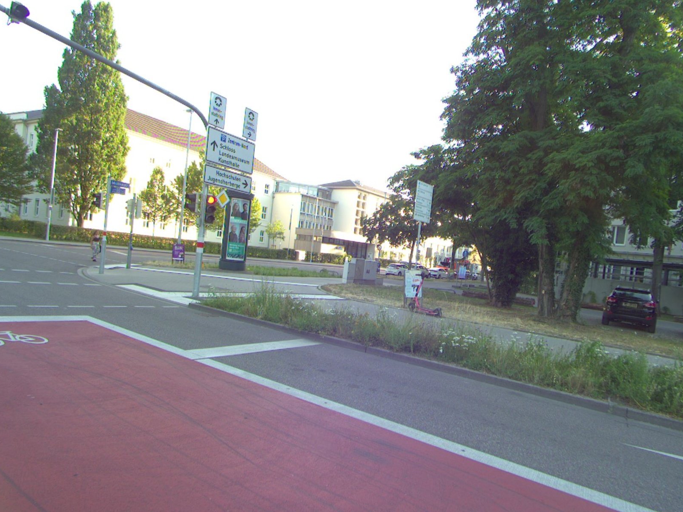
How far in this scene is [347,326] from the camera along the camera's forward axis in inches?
343

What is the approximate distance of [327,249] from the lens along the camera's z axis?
6571 cm

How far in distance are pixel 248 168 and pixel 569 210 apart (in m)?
10.2

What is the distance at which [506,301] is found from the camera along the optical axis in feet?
66.5

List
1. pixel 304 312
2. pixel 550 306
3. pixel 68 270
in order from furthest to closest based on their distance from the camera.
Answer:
pixel 68 270 → pixel 550 306 → pixel 304 312

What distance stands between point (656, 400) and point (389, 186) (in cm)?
3529

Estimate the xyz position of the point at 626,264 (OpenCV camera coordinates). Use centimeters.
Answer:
(2402, 68, 3481)

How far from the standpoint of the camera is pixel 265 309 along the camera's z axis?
996cm

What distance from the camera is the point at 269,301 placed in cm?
1008

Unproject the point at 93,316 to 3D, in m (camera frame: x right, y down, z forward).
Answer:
(-4.74, 1.11, 8.16)

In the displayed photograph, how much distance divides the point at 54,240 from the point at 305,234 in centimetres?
3634

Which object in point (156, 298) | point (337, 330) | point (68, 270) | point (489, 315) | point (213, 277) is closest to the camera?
point (337, 330)

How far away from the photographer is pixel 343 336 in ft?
28.3

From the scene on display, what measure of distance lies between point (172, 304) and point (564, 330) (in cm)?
1157

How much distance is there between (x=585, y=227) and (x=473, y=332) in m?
8.36

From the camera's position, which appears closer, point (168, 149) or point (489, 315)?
point (489, 315)

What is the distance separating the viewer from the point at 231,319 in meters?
10.1

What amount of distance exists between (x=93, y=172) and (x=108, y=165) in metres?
1.35

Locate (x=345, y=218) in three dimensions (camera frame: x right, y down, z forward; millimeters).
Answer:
(719, -6746, 79532)

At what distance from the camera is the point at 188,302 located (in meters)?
11.8

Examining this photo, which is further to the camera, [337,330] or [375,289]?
[375,289]

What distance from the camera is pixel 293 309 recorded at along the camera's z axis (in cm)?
969

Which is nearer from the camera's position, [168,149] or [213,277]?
[213,277]
